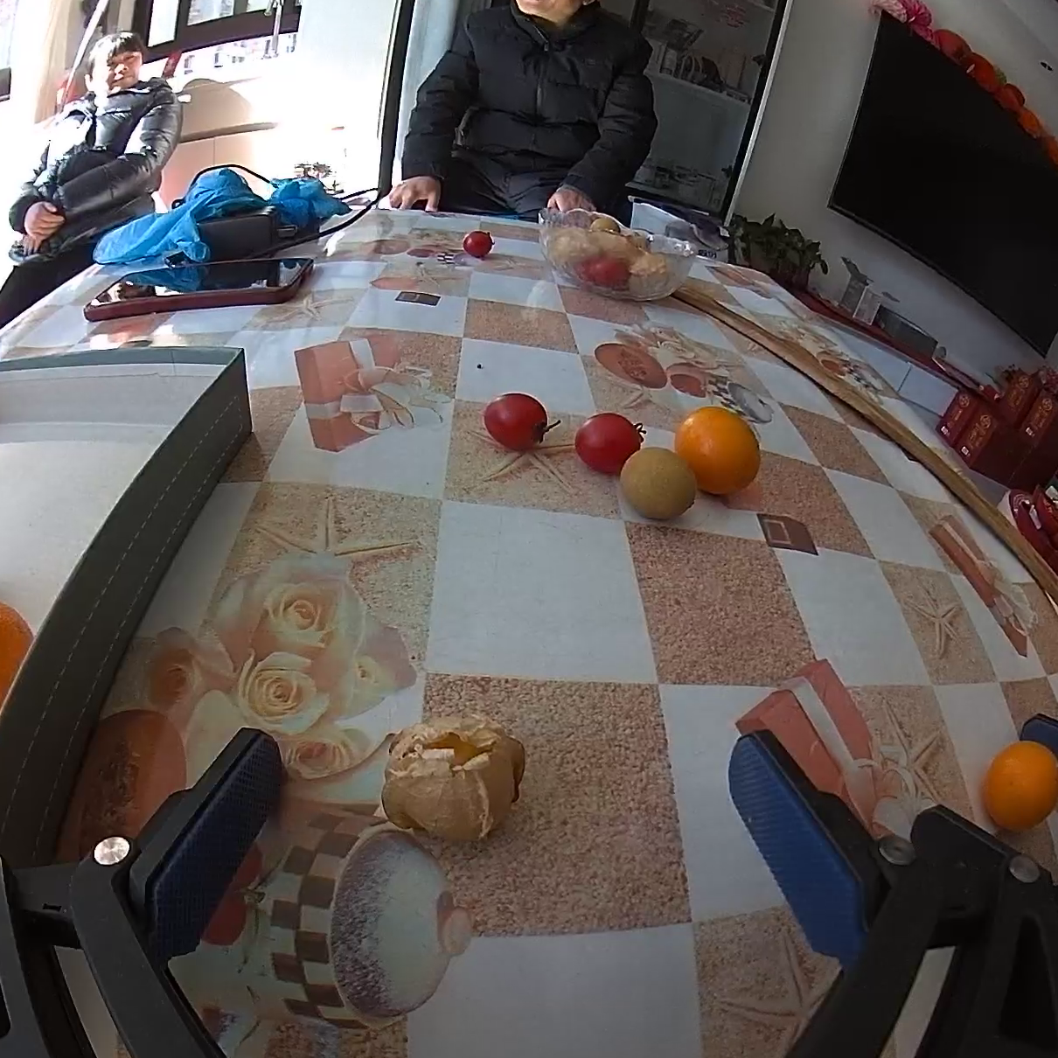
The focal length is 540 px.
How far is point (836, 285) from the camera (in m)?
1.72
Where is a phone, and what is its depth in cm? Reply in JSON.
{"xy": [198, 288], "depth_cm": 27.1}
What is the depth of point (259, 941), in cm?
8.4
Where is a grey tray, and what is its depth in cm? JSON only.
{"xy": [107, 588], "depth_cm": 10.6}
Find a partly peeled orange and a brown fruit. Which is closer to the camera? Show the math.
Partly peeled orange: pixel (451, 777), depth ≈ 9.2 cm
Brown fruit: pixel (657, 482), depth ≈ 17.4 cm
Compare the depths: 9.2 < 17.4
Answer: partly peeled orange
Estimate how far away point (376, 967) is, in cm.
8.6
